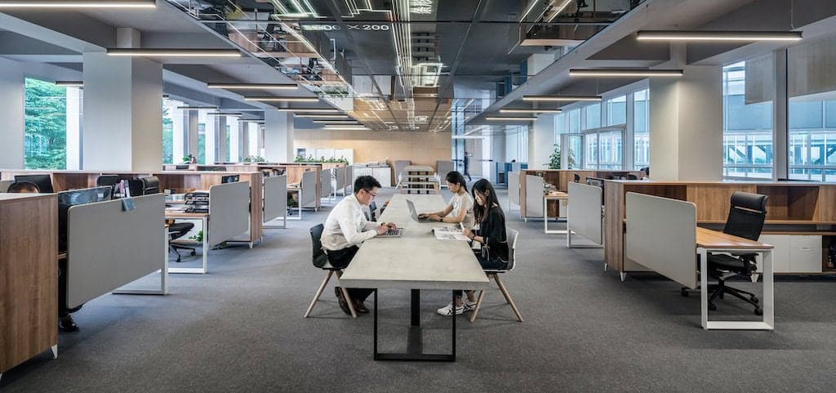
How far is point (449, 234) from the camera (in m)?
3.965
